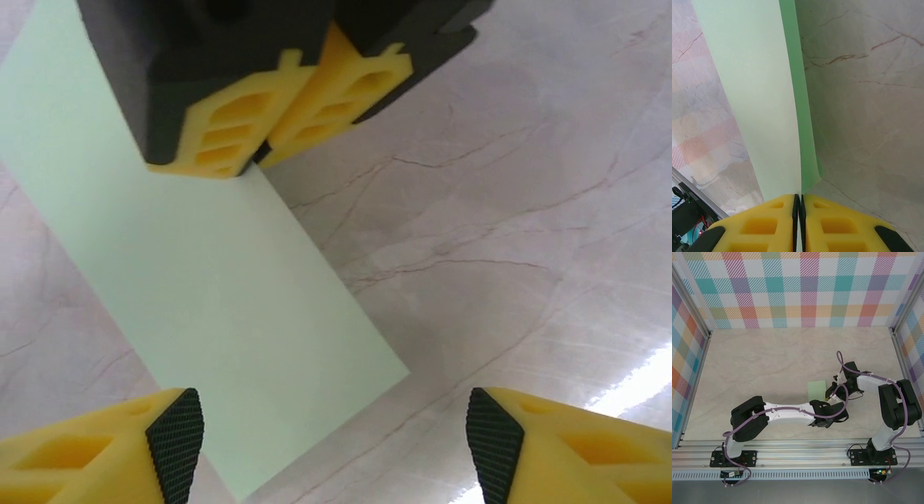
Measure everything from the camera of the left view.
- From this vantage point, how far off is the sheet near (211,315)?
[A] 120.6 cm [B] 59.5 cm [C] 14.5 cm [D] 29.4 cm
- C
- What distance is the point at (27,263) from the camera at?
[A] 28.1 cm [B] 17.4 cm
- B
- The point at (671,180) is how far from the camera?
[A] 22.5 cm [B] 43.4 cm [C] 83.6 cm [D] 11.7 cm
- D
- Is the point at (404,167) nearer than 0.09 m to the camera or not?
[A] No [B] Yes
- A
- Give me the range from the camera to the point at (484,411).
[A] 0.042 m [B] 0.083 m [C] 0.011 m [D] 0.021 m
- B
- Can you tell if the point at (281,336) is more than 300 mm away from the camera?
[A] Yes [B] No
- B
